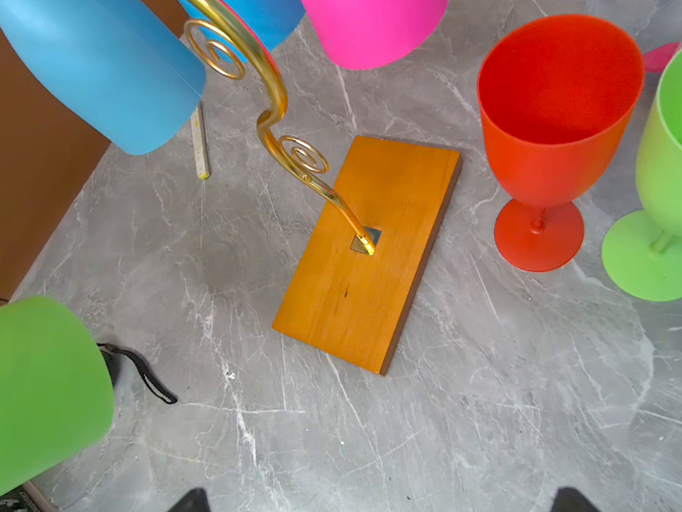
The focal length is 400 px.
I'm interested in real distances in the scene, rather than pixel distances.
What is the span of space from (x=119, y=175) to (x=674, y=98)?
0.647 meters

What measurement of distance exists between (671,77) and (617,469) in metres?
0.237

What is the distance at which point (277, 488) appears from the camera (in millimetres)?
353

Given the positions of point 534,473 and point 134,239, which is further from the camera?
point 134,239

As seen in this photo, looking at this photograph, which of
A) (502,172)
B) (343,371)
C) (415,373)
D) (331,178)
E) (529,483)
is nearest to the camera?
(502,172)

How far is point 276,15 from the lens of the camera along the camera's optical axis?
0.270 metres

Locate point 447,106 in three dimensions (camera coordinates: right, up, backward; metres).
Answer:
(0.118, 0.151, -0.436)

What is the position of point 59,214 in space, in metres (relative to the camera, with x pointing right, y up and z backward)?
(-0.435, 0.057, -0.682)

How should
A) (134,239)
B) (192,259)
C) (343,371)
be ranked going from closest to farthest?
1. (343,371)
2. (192,259)
3. (134,239)

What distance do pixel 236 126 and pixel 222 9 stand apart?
38.9 centimetres

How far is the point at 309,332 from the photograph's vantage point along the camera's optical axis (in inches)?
14.77

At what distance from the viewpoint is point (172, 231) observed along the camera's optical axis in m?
0.532

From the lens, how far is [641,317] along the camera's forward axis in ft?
0.944

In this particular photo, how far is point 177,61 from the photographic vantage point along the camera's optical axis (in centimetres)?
28.2

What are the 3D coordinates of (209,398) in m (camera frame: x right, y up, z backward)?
(-0.131, -0.136, -0.417)

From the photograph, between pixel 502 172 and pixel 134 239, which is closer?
pixel 502 172

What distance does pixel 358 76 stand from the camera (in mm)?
507

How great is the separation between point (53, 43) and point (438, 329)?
0.312m

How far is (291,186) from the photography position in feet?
1.580

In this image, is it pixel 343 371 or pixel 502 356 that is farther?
pixel 343 371

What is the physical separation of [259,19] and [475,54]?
11.08 inches

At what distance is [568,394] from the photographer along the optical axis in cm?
28.8

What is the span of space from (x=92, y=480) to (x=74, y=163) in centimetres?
45.6
